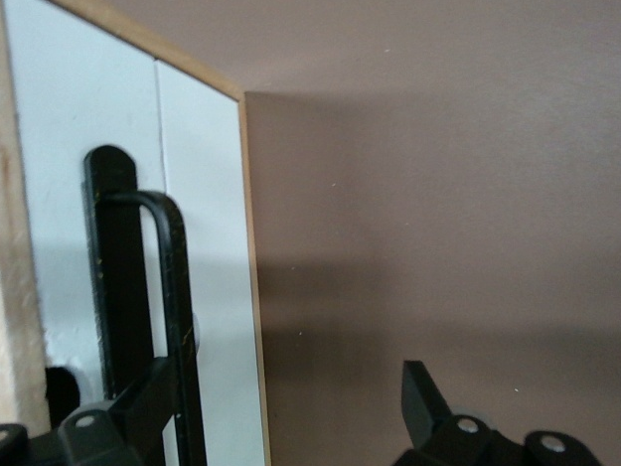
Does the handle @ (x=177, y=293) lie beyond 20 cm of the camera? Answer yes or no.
No

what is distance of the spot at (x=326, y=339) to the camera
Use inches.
Depth: 12.5 in.

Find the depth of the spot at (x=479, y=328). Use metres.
Approximately 0.283 m.

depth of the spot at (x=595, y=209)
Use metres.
Somewhere near 0.256 m.

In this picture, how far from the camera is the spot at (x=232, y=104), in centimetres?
Close to 30.1 cm.

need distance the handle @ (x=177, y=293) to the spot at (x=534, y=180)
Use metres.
Looks like 0.243 m.

